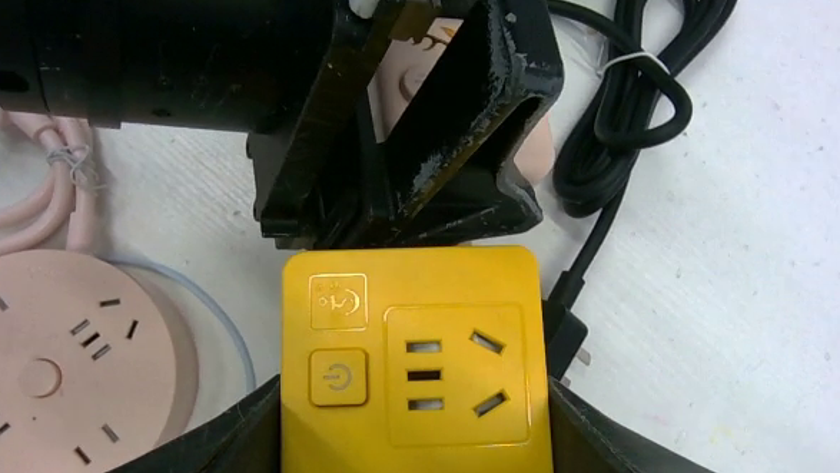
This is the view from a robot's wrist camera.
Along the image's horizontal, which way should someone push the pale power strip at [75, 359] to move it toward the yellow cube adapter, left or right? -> Right.
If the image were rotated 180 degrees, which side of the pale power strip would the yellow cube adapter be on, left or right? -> Left.
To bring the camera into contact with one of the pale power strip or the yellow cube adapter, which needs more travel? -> The pale power strip.
